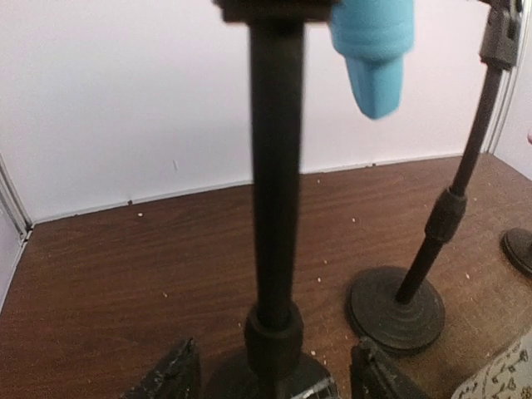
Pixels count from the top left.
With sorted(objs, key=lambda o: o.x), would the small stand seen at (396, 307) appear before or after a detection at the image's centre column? after
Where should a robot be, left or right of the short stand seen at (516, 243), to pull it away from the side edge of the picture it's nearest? left
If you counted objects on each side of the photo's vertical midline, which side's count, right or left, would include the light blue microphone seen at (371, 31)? right
